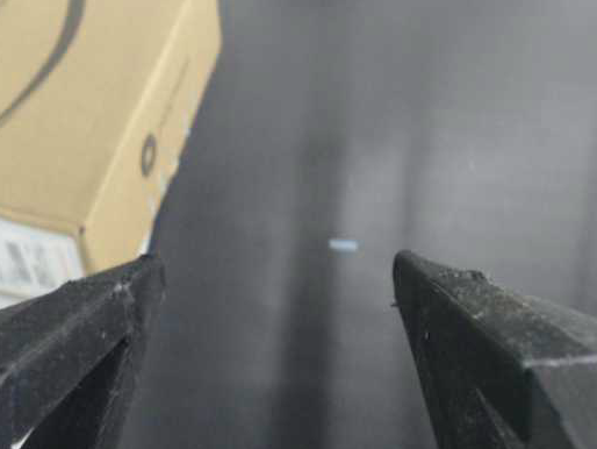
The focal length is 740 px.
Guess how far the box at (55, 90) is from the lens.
Approximately 0.367 metres.
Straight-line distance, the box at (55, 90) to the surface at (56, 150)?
Approximately 0.041 metres.
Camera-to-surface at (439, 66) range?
Approximately 0.599 metres.
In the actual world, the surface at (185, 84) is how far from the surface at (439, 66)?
Approximately 0.240 metres.
